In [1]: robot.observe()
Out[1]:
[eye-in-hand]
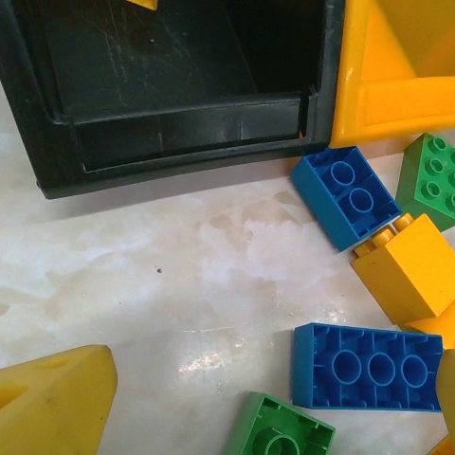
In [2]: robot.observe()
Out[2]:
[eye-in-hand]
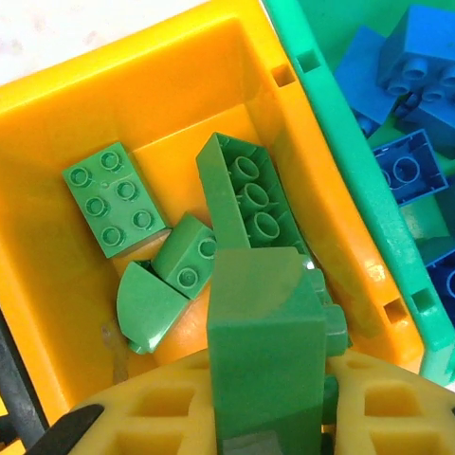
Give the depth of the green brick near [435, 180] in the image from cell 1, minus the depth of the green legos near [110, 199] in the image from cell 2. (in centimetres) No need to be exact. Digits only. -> 3
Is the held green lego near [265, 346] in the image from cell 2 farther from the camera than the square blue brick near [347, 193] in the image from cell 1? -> no
